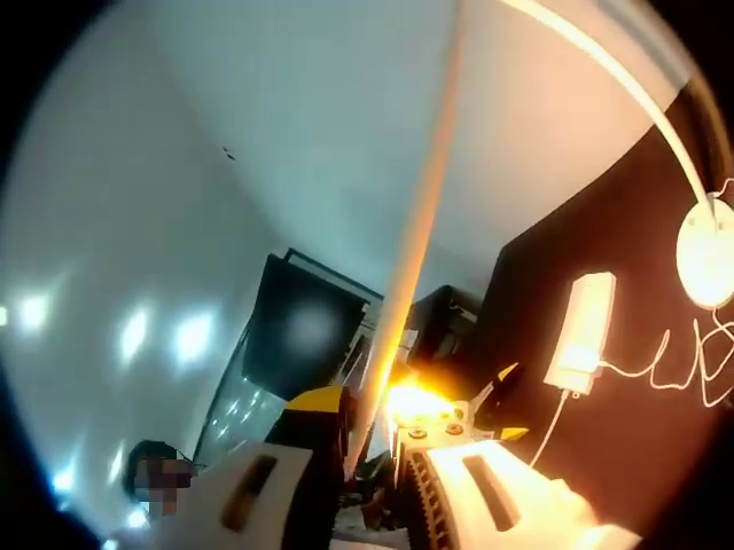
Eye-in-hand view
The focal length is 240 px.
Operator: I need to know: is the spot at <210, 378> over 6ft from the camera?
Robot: Yes
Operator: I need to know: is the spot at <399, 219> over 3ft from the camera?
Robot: Yes
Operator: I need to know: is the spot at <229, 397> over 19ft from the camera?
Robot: No
